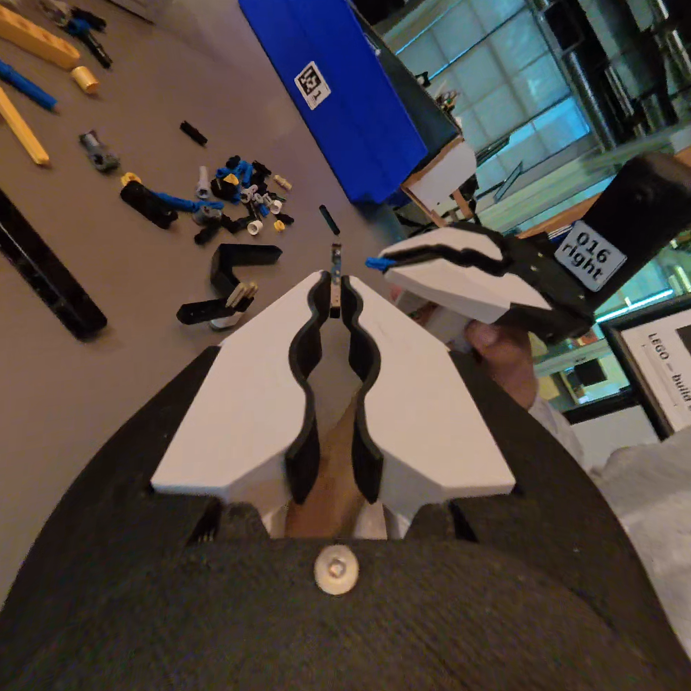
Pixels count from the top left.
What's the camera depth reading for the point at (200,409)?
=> Close to 3 in.
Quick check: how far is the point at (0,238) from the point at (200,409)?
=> About 3 in, straight-line.
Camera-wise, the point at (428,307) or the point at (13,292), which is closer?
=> Pretty sure it's the point at (13,292).
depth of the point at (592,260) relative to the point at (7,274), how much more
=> 5 in farther.
